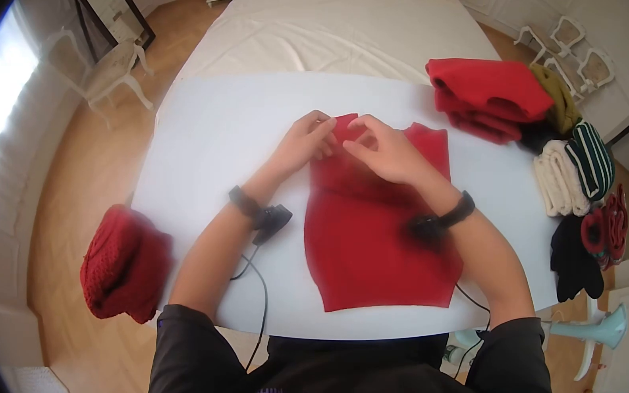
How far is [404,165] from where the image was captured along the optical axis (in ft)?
1.083

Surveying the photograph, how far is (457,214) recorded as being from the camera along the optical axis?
30.4 centimetres

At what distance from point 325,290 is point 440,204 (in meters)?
0.227

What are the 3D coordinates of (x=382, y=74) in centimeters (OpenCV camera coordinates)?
(30.8, -56.8, 99.6)

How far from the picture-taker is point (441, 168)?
0.433 m

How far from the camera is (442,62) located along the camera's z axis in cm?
44.2

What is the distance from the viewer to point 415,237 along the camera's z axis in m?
0.356

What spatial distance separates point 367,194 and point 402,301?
0.195m

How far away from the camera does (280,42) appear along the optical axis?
3.405 feet

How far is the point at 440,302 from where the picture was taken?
357 mm

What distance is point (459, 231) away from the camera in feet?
1.007

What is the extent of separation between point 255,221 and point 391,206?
0.739 ft

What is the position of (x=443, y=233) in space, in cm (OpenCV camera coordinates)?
(19.1, 5.4, 32.5)

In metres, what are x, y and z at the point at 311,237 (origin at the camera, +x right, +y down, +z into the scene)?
(-0.006, 0.069, 0.408)

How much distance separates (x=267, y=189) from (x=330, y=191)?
0.380 ft

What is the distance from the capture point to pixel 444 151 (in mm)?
436
